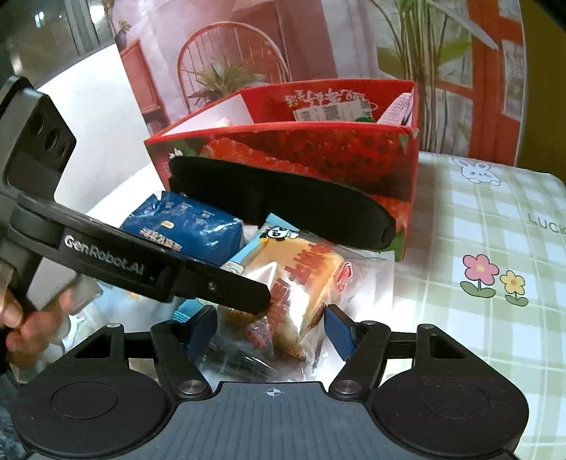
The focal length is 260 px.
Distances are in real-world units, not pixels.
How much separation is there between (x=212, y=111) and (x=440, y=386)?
470 mm

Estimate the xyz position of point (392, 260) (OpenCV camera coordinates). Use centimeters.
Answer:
(11.1, 1.3, 23.0)

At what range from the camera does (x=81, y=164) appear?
101.8 cm

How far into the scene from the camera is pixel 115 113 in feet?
3.310

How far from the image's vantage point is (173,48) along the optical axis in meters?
0.643

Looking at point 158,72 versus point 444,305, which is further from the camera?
point 158,72

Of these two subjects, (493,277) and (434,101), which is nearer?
(493,277)

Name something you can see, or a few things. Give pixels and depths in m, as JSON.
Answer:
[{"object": "table", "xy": [478, 230], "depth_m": 0.246}, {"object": "red strawberry box", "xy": [318, 156], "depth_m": 0.208}]

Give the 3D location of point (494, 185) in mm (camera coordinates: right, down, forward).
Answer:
(350, -99, 300)

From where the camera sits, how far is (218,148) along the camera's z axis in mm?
254

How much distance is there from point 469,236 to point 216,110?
1.415ft

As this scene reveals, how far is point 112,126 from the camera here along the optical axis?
1.034 m

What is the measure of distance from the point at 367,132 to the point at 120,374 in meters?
0.200

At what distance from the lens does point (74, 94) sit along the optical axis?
83.5 cm

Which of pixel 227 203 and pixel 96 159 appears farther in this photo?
pixel 96 159

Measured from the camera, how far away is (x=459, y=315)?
18.6cm

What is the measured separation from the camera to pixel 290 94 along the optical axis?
411 millimetres

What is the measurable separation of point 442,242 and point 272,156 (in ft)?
0.669
